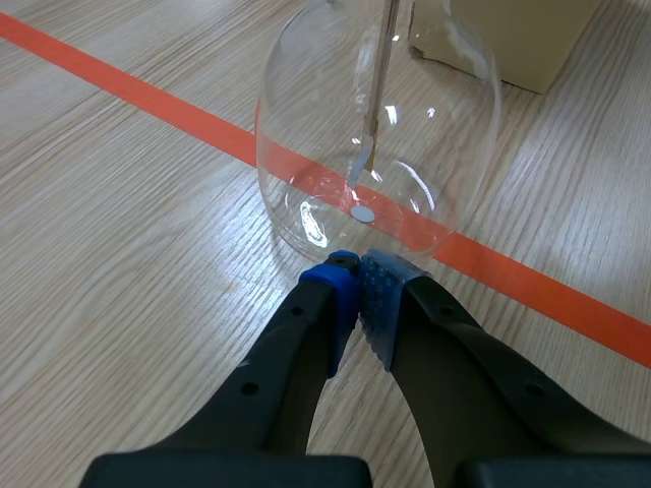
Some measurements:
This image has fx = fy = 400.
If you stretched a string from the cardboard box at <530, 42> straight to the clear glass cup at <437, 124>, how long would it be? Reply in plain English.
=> I get 0.074 m.
